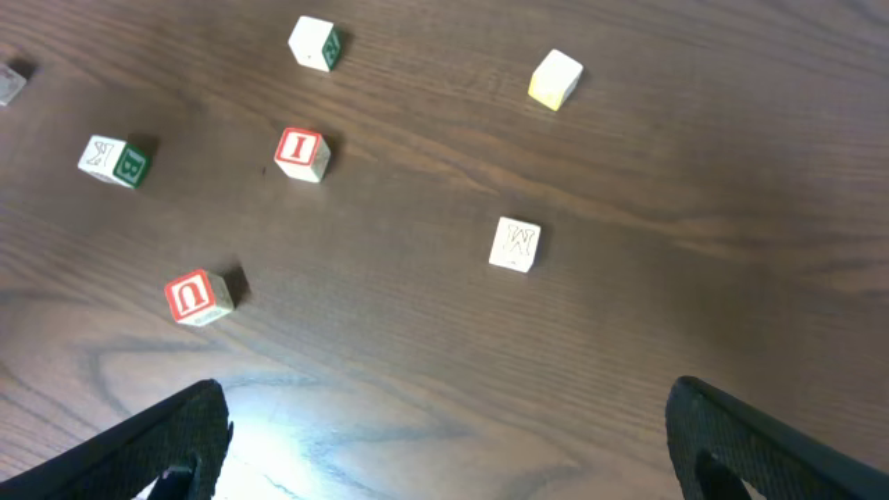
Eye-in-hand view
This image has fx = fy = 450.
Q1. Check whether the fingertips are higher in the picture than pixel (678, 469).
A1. Yes.

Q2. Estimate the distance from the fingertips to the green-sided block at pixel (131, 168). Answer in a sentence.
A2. The green-sided block at pixel (131, 168) lies roughly 386mm from the fingertips.

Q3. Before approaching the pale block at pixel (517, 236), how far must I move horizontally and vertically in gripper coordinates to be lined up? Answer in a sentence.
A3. Aligning the claw with the pale block at pixel (517, 236) in the end effector's frame takes 54mm right and 57mm down.

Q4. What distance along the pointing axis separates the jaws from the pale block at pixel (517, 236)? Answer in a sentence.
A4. The fingertips would draw level with the pale block at pixel (517, 236) after a forward move of 228mm.

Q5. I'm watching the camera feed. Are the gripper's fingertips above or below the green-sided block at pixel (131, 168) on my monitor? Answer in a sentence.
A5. The gripper's fingertips appear below the green-sided block at pixel (131, 168) in the picture.

